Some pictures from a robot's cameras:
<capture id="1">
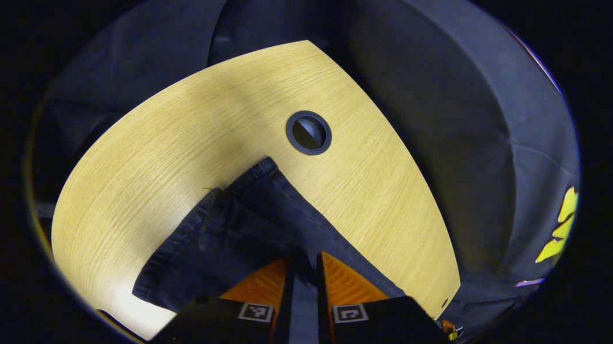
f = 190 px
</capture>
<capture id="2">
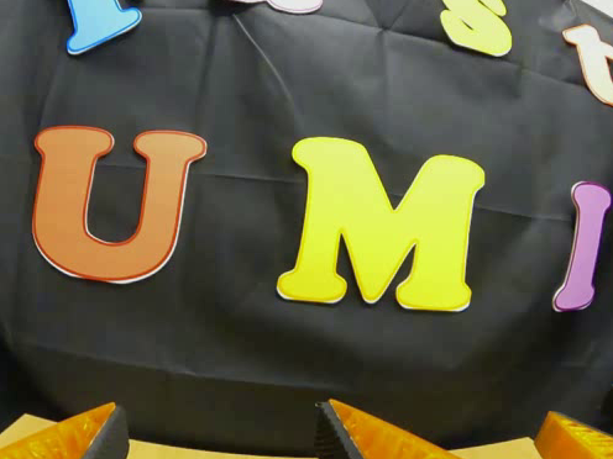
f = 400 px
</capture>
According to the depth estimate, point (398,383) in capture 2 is 63.0 cm from the camera.
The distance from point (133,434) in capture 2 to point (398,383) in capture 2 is 48.5 cm.
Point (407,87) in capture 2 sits 65.7 cm from the camera.
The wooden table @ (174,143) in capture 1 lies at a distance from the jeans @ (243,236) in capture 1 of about 11.2 cm.
